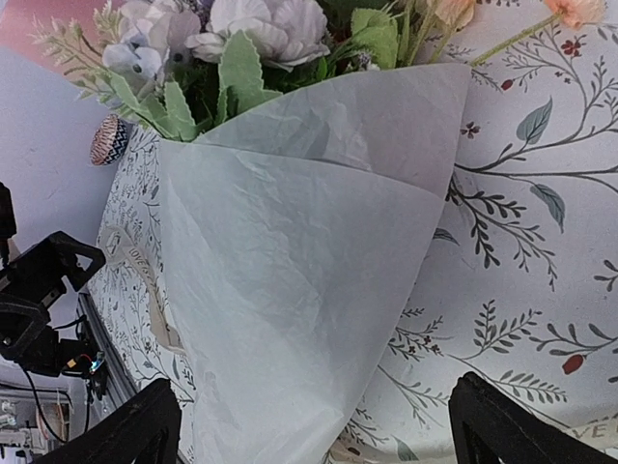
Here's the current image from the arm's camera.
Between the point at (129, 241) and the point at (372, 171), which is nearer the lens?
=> point at (372, 171)
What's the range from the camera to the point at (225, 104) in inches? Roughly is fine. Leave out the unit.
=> 5
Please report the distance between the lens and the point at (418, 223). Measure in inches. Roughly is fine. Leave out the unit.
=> 5
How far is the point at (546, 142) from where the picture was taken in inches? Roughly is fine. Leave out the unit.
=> 5
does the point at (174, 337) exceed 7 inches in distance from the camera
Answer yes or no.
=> yes
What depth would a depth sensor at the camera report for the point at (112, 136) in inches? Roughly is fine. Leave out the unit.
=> 23
